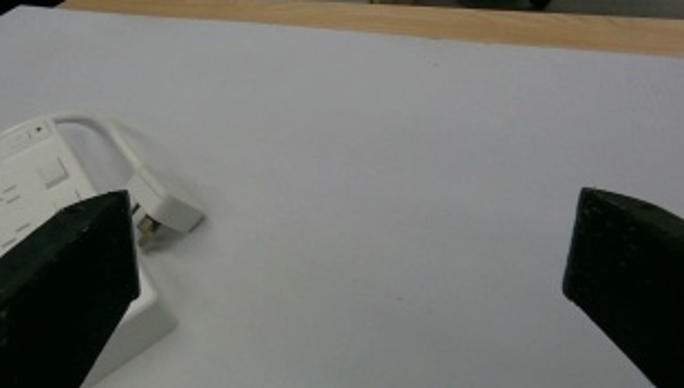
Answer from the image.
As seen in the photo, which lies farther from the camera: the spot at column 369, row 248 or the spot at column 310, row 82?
The spot at column 310, row 82.
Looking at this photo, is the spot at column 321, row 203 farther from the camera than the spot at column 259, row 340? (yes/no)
Yes.
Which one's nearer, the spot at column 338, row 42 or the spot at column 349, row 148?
The spot at column 349, row 148.
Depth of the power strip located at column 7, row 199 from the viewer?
270 mm.
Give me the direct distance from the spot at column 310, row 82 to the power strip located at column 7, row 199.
218 mm.
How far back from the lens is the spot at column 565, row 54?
352 mm.
